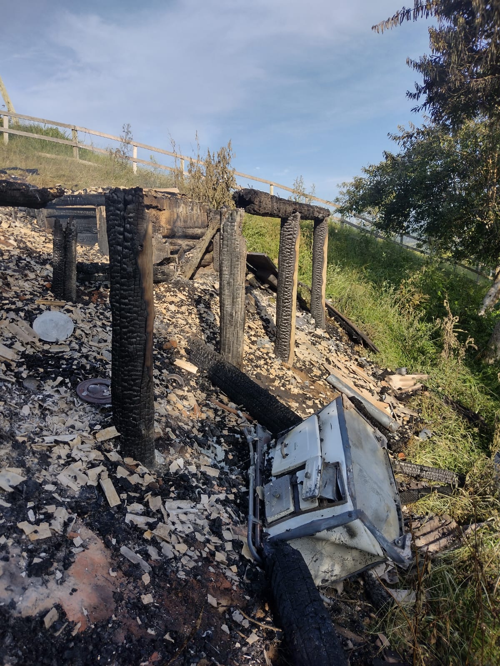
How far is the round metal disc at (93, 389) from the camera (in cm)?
385.5
